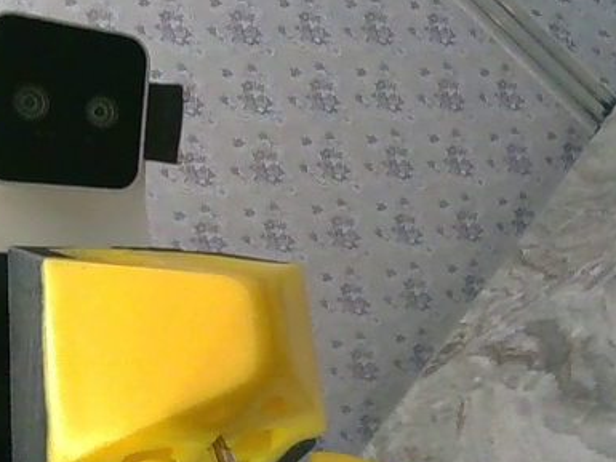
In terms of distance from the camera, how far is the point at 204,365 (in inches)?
3.46

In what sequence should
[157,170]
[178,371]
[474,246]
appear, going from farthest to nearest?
[474,246] → [157,170] → [178,371]

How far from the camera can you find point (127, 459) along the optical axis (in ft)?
0.306

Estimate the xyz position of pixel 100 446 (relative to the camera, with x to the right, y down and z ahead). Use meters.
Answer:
(-0.031, 0.032, 0.089)

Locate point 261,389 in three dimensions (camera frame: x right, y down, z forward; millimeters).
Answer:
(-7, 23, 90)

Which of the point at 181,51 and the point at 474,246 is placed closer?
the point at 181,51

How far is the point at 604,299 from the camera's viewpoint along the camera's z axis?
599 mm

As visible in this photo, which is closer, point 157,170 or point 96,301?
point 96,301

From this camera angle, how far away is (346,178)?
0.815 m

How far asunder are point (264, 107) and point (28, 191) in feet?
2.121

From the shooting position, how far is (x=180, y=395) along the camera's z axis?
0.088 meters

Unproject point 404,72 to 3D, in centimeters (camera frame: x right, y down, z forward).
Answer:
(12.2, -20.6, 83.7)

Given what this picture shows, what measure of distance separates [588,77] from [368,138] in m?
0.306

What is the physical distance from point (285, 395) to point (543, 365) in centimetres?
56.2

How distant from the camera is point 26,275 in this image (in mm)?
110

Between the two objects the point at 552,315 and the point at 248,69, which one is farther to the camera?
the point at 248,69

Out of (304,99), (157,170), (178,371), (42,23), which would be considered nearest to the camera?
(178,371)

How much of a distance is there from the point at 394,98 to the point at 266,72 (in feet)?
0.563

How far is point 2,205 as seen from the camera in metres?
0.153

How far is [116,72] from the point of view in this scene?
0.528ft

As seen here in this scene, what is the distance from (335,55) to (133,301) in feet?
2.489

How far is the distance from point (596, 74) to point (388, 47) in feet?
0.913

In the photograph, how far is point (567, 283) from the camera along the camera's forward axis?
0.658 meters
